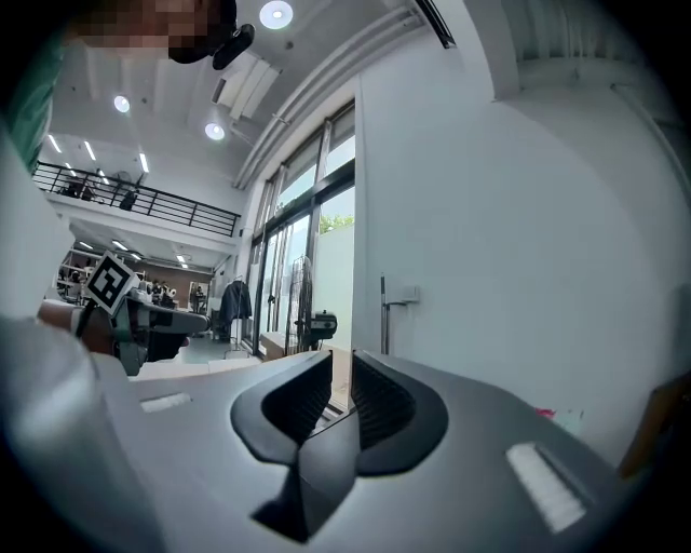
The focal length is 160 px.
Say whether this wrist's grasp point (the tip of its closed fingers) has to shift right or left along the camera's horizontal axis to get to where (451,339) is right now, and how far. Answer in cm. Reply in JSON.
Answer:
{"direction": "right", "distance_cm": 49.3}

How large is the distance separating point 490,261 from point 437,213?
351 millimetres

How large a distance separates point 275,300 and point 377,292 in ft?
6.32

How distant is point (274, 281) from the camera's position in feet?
8.16

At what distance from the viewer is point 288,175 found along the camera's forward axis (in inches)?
125.18

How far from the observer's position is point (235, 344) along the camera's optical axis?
3.08 metres

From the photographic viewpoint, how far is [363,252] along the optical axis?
1.02 metres

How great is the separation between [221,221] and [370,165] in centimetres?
479.1

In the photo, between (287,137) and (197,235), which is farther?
(197,235)

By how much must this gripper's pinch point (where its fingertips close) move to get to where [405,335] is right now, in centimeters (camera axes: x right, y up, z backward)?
(32.8, -27.3, -66.2)

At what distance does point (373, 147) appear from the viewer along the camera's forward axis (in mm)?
1126

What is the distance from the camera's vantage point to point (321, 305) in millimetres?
1739

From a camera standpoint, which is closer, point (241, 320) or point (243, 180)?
point (241, 320)

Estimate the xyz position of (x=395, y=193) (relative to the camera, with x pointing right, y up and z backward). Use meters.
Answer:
(0.332, 0.481, -0.934)

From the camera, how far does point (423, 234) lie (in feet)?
2.58

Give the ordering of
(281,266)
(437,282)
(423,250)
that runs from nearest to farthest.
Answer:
(437,282) → (423,250) → (281,266)

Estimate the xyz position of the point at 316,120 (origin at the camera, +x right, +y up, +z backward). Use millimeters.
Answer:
(-495, 2938, -2490)

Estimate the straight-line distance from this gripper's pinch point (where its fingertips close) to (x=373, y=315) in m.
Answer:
0.85

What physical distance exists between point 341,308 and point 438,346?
0.99 metres

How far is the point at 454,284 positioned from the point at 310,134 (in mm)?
3830

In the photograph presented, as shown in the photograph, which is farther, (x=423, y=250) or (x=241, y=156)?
(x=241, y=156)

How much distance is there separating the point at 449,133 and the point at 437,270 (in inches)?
33.89

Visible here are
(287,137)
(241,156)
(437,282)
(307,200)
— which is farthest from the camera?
(241,156)

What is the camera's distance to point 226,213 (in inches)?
162.72

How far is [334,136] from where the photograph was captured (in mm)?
2300

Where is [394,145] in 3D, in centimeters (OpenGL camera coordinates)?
(37.9, 91.4, -98.3)

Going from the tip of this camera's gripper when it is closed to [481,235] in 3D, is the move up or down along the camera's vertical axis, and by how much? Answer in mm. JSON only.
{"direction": "up", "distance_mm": 211}
